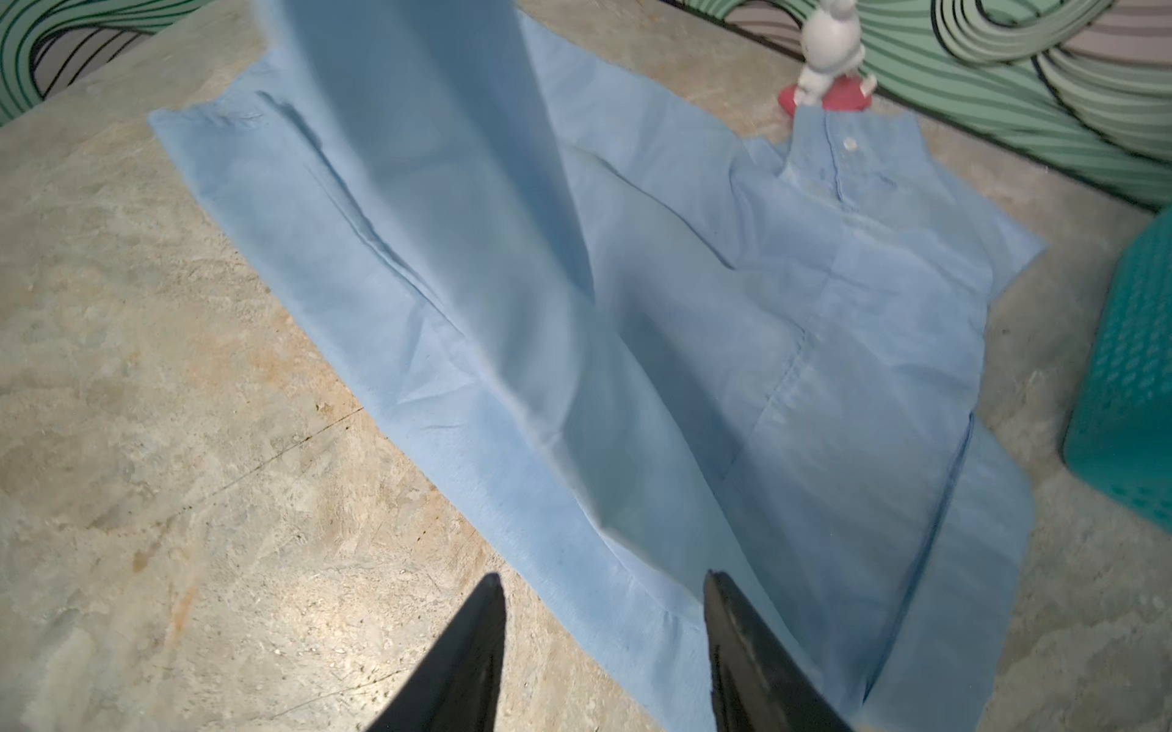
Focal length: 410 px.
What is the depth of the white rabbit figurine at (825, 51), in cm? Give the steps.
Actual size ≈ 4.7 cm
Edge pixels: (803, 49), (863, 57)
Size in pixels = sqrt((863 - 803)^2 + (57 - 49)^2) = 61 px
Distance = focal length * actual size / size in pixels = 410 * 4.7 / 61 = 31.6 cm
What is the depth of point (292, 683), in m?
0.219
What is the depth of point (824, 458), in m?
0.243
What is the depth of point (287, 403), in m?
0.278
